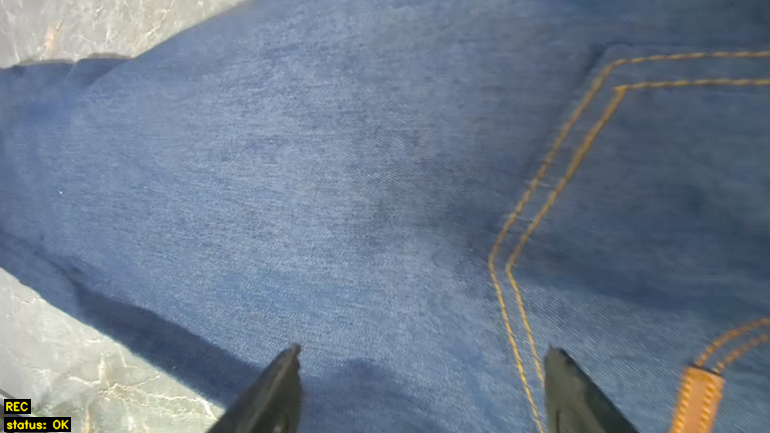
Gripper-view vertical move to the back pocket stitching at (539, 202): up
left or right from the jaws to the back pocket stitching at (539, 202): right
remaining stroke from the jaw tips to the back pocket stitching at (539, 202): 4.2 centimeters
